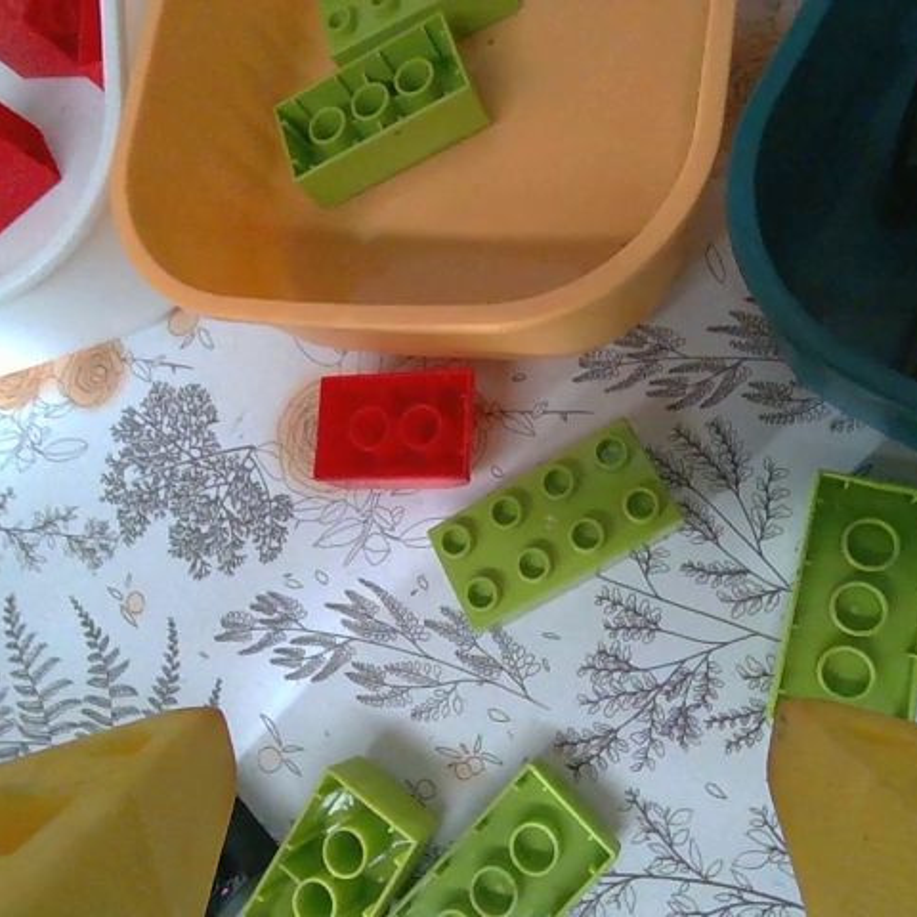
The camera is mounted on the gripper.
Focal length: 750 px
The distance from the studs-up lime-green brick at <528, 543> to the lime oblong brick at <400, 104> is 147 mm.
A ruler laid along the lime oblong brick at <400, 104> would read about 63 mm.
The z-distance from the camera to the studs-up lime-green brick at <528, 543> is 201 mm.
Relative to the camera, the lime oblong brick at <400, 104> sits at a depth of 238 mm.
